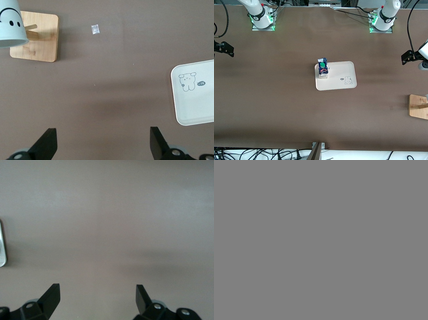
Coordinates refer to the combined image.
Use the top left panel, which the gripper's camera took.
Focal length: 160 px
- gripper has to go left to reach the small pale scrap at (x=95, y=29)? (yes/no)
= yes
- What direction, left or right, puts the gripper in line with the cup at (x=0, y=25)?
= left
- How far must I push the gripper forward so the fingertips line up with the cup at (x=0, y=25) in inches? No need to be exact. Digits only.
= 4
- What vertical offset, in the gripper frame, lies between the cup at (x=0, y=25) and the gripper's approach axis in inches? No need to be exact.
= 5 up
